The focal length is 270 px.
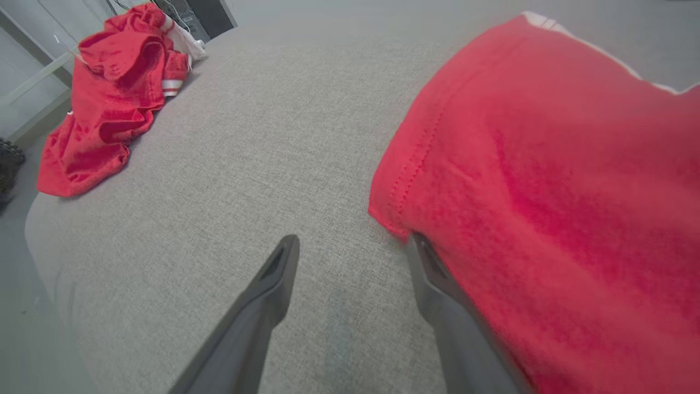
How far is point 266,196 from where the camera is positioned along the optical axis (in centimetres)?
17.2

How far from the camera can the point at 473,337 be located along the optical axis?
0.065m

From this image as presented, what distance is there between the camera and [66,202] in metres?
0.264

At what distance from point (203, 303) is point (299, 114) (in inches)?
5.75

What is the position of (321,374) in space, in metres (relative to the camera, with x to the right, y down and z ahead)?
(-0.011, 0.074, 0.112)

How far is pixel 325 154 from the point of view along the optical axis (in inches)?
7.03

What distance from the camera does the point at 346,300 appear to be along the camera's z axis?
0.124 m

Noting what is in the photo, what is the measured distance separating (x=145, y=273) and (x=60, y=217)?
0.553 ft

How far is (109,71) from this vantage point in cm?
27.7

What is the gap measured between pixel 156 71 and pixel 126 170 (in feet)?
0.407

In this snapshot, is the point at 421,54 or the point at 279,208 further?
the point at 421,54

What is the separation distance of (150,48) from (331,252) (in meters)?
0.324

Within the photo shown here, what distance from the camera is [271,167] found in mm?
186

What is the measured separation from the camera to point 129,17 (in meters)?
0.310

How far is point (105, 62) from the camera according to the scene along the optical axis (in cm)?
28.4

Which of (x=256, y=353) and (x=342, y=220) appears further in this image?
(x=342, y=220)

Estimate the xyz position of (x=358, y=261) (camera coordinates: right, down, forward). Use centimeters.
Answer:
(0.5, 3.2, 13.2)

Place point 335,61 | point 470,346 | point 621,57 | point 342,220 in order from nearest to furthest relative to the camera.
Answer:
point 470,346 → point 342,220 → point 621,57 → point 335,61

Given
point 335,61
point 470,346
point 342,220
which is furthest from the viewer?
point 335,61

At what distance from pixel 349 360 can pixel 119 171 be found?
0.918ft

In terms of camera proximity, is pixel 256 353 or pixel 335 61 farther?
pixel 335 61

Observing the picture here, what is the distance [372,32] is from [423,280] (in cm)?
28.3

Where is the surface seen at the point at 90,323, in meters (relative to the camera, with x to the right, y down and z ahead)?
(-0.170, 0.084, 0.171)
